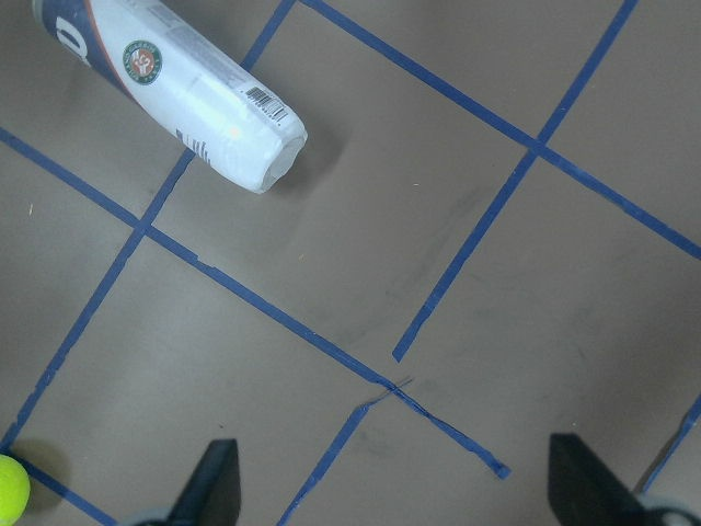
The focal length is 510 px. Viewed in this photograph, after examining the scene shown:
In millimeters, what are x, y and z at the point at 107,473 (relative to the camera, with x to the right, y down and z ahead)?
(-219, 188, 454)

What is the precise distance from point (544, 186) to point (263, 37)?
27.0 centimetres

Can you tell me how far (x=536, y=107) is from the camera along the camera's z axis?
1.401ft

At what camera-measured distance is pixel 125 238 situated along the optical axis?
0.443 m

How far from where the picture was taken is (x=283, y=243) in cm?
43.9

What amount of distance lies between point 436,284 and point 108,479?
339 mm

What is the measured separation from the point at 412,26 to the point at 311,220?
0.183m

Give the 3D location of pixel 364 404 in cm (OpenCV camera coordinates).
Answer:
(1.0, 12.3, 44.2)

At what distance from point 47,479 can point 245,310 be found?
237 mm

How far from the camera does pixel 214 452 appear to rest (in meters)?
0.136

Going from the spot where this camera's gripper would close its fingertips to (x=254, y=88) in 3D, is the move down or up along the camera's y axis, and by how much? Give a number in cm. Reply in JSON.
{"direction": "up", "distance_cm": 18.5}

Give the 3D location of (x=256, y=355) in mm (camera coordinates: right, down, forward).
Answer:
(-83, 80, 443)

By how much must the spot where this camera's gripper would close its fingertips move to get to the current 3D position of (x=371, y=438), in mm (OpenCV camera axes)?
(5, 95, 283)

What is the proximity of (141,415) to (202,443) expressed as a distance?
0.192 feet

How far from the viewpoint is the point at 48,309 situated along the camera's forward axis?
0.448m

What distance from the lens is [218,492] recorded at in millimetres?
124

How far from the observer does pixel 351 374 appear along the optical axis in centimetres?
44.1

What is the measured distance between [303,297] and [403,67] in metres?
0.213

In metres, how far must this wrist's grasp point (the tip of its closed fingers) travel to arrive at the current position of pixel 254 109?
0.277

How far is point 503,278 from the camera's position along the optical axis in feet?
1.423

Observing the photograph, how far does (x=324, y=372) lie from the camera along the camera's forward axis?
44.2cm

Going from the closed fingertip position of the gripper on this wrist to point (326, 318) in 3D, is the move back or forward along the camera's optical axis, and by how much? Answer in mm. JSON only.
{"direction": "forward", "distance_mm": 280}
